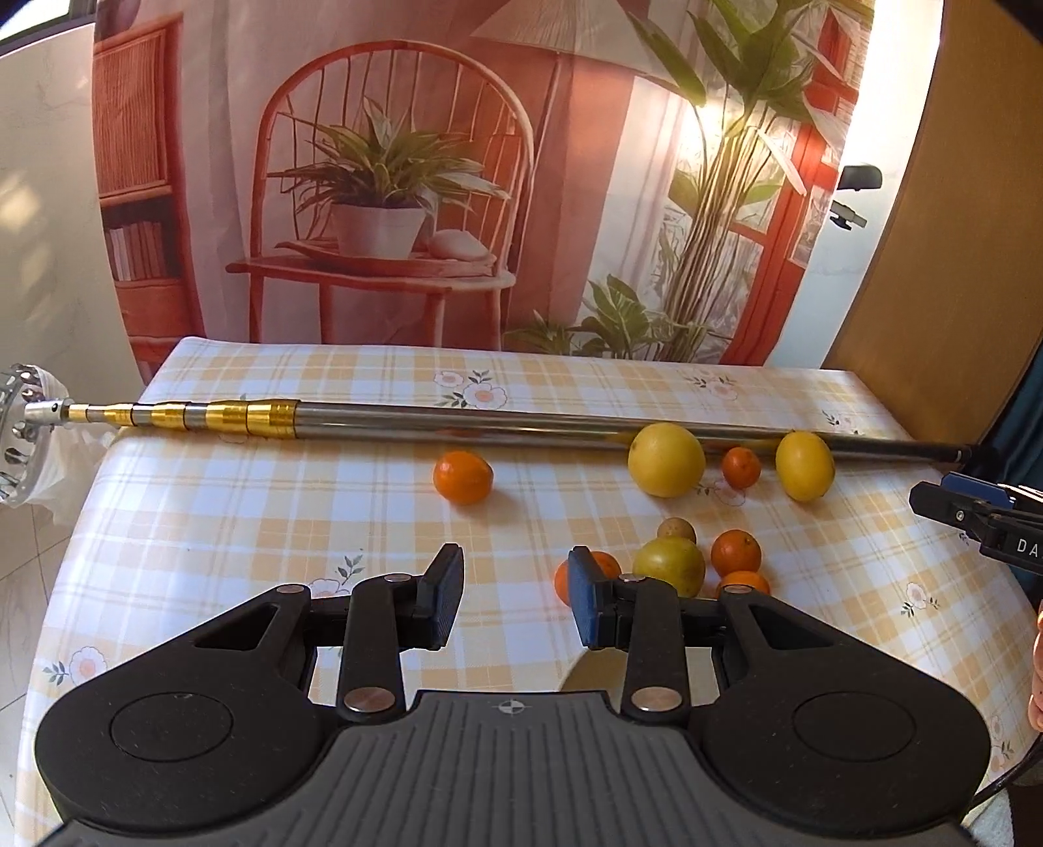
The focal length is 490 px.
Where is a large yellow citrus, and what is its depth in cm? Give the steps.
Location: (667, 460)
Opposite edges: (666, 422), (666, 498)
Apparent size = 498 − 422 = 76 px
Physical size ≈ 5.6 cm
Depth = focal length × physical size / apparent size = 490 × 5.6 / 76 = 36.1 cm
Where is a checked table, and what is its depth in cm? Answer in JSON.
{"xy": [197, 521], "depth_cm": 27.9}
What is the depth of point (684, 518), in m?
0.355
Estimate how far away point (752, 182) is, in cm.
60.9
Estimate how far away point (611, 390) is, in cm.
46.8
